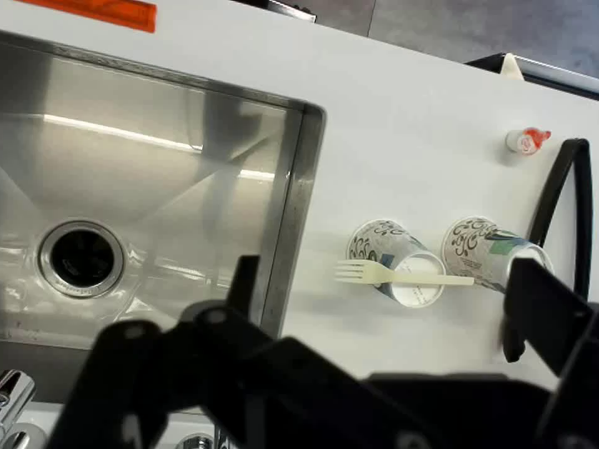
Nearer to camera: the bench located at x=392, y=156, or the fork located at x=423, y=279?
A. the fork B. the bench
A
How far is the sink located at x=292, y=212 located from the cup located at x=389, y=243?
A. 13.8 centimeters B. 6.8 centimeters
A
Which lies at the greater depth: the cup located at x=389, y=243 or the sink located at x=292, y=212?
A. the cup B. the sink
B
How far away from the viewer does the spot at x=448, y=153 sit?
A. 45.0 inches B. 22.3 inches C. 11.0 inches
B
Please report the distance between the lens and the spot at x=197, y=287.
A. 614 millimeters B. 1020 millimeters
A
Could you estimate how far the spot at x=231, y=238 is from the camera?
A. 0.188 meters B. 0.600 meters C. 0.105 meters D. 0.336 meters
B
